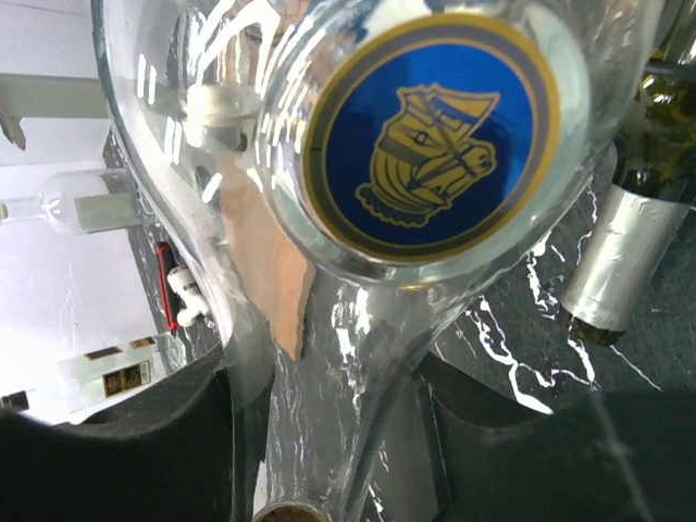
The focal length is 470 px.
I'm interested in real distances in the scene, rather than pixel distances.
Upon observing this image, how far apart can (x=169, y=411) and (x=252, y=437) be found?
0.034m

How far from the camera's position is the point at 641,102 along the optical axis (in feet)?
0.568

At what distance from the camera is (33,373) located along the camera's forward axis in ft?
2.607

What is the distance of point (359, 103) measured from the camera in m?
0.062

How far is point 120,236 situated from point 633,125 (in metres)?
0.963

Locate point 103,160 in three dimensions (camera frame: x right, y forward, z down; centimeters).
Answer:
(-51.6, 96.9, -21.2)

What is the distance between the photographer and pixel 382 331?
8.6 cm

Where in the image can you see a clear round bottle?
(343, 163)

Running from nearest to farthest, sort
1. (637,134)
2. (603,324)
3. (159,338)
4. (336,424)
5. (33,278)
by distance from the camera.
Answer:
(336,424) → (637,134) → (603,324) → (159,338) → (33,278)

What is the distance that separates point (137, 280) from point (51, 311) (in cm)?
16.3

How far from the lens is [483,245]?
0.077 metres

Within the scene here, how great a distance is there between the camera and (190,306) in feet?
2.196

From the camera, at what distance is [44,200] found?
0.637 m

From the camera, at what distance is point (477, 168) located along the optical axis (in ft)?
0.227

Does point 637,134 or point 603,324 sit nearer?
point 637,134

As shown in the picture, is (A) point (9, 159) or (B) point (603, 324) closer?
(B) point (603, 324)

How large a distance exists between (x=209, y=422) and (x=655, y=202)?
0.602 feet

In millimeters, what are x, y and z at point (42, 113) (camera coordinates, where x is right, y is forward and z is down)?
(-235, 350, -113)
